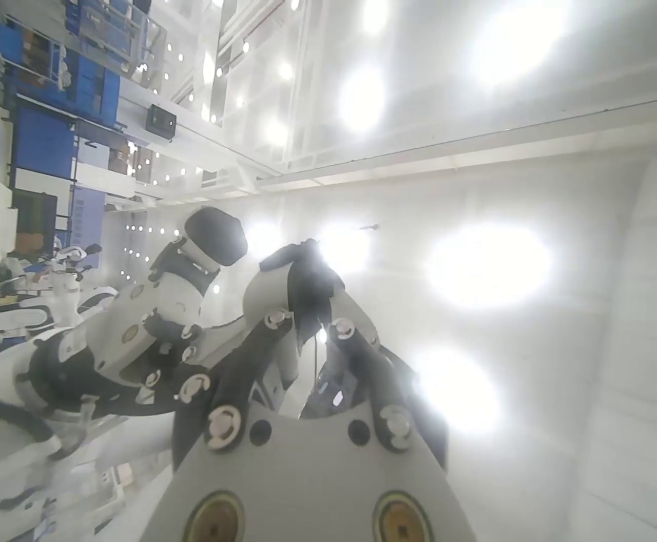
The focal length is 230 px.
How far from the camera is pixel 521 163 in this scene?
5.792ft

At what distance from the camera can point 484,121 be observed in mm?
1835

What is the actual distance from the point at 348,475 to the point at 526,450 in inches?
100.69

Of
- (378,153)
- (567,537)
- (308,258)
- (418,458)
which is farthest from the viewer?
(378,153)

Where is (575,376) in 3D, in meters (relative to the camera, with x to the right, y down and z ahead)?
(1.715, 0.714, 1.515)

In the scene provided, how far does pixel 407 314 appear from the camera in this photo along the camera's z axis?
2346 mm

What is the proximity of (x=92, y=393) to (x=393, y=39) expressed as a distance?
377.4 cm

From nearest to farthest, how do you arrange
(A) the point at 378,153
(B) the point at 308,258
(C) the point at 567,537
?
(B) the point at 308,258 → (C) the point at 567,537 → (A) the point at 378,153

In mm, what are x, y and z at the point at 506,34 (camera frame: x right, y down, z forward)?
(1451, -1782, 1741)

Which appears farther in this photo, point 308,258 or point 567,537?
point 567,537

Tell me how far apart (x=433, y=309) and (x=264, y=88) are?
182.40 inches

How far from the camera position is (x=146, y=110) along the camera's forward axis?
2.708 metres

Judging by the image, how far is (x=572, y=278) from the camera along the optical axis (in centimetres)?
155.1

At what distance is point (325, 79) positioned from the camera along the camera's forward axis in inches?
124.63

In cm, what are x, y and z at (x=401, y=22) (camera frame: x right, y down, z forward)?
(94.4, -272.9, 253.9)

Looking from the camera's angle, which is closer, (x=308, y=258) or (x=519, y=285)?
(x=308, y=258)

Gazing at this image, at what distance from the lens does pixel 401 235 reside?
242.6 cm

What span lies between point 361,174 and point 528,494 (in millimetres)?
2937

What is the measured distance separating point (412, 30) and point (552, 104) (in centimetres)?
177.5

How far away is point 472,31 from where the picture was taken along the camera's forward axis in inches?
79.67

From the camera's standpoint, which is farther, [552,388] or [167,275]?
[552,388]

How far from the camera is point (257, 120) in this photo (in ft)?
13.743

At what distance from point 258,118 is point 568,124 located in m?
4.228
